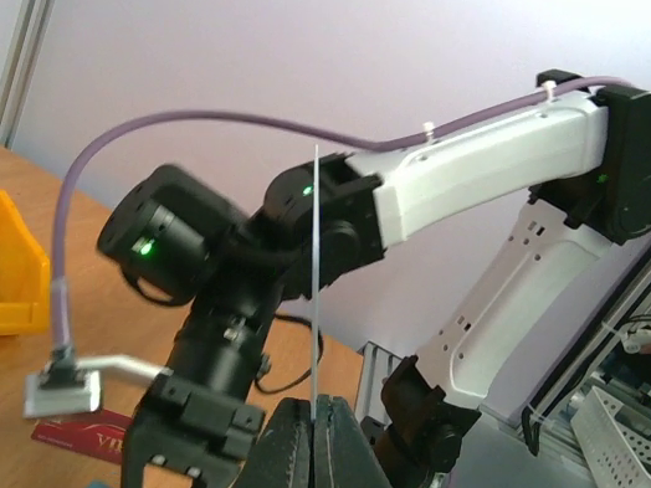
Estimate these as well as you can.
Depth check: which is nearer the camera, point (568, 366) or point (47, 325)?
Point (47, 325)
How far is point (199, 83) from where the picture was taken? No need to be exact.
747 mm
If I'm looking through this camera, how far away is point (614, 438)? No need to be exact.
763 mm
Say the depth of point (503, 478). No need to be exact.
656 mm
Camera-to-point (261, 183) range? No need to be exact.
767 mm
